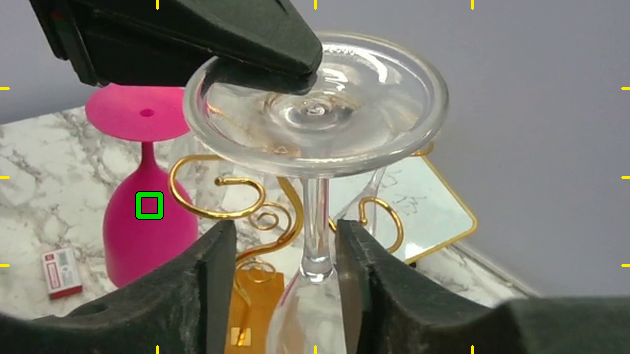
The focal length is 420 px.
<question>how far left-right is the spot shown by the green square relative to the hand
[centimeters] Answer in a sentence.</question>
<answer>Taken left-right from the claw, the spot shown by the green square is located 11.3 cm to the left.</answer>
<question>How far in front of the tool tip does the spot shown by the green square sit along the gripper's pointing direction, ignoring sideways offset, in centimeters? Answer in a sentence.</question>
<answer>The gripper's remaining advance to be level with the spot shown by the green square is 10.9 cm.</answer>
